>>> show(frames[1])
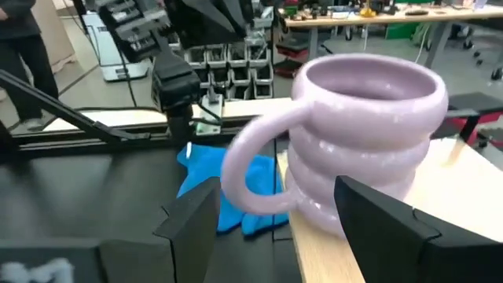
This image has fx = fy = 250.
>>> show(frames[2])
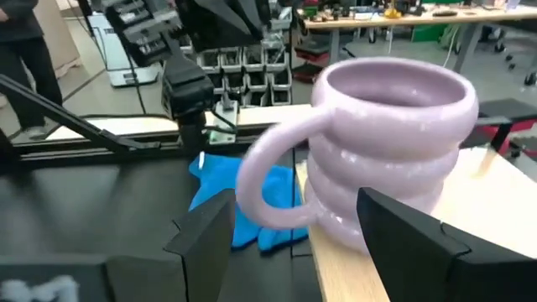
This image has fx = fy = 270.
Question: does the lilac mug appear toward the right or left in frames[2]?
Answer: right

